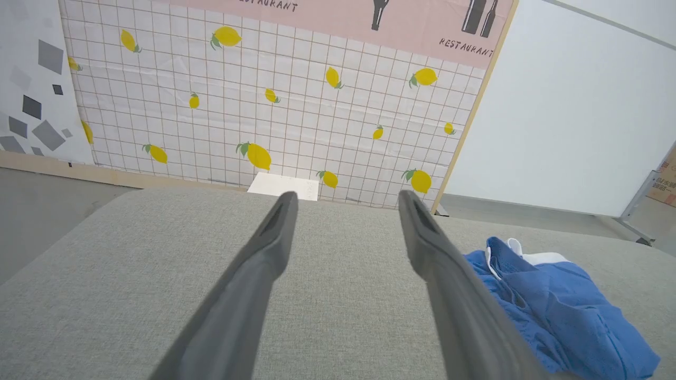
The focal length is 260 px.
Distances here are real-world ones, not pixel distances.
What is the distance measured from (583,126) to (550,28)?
0.466 m

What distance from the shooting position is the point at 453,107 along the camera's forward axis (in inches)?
32.39

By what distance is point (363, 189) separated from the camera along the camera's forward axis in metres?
0.950

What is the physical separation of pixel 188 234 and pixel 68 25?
2.758 ft

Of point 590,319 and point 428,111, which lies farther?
point 428,111

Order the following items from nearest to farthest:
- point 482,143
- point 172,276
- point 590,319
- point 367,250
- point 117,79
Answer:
point 590,319
point 172,276
point 367,250
point 117,79
point 482,143

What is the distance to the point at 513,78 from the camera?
0.963 meters

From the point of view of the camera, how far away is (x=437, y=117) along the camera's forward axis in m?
0.837

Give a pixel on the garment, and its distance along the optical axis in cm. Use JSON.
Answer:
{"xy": [554, 311], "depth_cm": 20.6}

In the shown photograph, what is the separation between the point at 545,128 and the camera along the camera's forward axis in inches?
41.64

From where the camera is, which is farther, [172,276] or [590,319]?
[172,276]

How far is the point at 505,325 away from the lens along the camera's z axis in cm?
5.4

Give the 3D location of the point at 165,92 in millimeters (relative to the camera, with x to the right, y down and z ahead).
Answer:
(-522, -263, 769)

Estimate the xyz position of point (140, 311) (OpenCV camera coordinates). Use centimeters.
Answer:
(-16.9, 11.4, 21.3)

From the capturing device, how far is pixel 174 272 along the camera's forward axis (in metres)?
0.253

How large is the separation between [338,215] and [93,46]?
0.876m

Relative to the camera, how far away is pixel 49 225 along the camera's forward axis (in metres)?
0.721

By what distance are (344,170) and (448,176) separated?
0.382m
